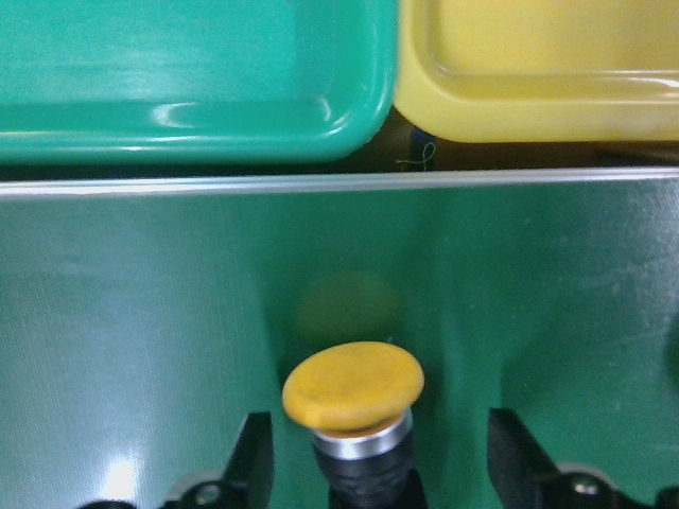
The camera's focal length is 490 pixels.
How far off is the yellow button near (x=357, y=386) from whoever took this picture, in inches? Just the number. 5.4
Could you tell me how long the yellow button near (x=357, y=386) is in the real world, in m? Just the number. 0.040
